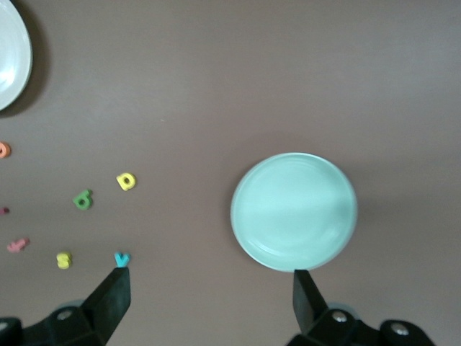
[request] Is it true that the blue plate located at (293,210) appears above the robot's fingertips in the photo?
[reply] yes
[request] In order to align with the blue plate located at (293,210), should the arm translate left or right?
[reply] right
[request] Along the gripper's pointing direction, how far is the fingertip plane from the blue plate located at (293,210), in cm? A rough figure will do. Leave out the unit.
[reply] 30
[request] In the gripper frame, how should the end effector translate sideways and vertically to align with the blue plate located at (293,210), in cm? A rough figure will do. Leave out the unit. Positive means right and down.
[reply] [12, 4]
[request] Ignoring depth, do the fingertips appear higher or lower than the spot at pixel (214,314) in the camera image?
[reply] higher
